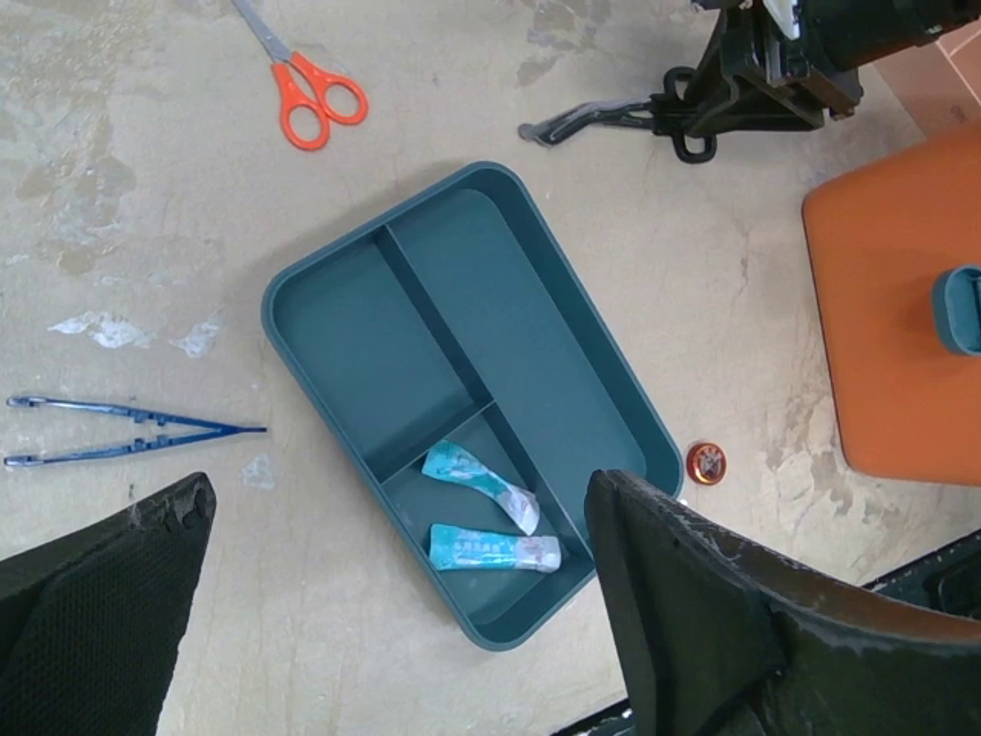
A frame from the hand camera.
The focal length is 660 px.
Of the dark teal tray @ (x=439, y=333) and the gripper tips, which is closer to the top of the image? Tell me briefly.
The dark teal tray @ (x=439, y=333) is nearer the top of the image than the gripper tips.
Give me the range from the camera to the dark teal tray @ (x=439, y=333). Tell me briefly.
About 0.345 m from the camera.
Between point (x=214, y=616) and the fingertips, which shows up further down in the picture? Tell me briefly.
In the picture, point (x=214, y=616) appears further down.
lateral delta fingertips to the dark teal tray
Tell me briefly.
My estimate is 0.004 m to the right.
